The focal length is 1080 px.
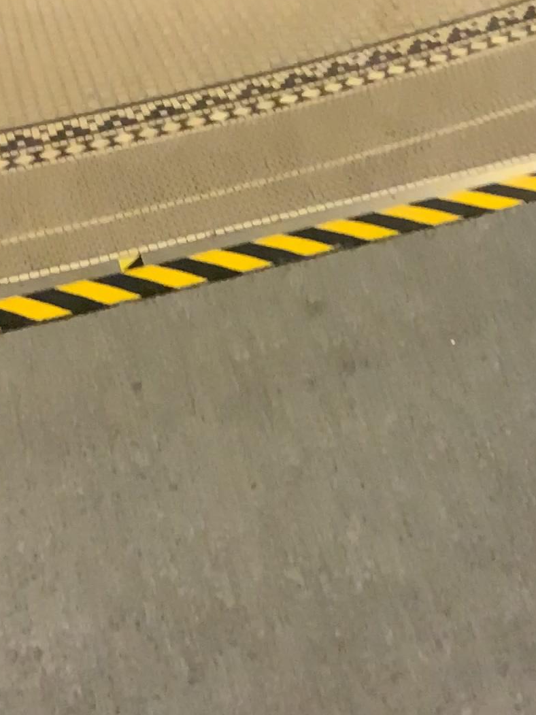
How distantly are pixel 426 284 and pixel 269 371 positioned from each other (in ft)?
1.28

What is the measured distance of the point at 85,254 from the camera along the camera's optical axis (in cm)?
236

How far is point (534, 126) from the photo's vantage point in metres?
2.62

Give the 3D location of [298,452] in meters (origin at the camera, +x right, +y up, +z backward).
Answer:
(0.05, -0.16, -1.84)

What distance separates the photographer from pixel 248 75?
2948 millimetres

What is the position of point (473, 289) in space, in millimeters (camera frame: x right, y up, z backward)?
(406, 135, -2134)

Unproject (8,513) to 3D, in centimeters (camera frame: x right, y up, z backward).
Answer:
(-43, -26, -179)

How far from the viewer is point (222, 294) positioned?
220cm

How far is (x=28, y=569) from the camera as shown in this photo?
1696mm

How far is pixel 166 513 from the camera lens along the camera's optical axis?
1.76 m

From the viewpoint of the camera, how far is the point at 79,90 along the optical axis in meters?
2.96

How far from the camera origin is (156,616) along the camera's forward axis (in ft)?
5.27

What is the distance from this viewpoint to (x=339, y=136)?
2.65 m

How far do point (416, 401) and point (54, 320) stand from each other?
76cm
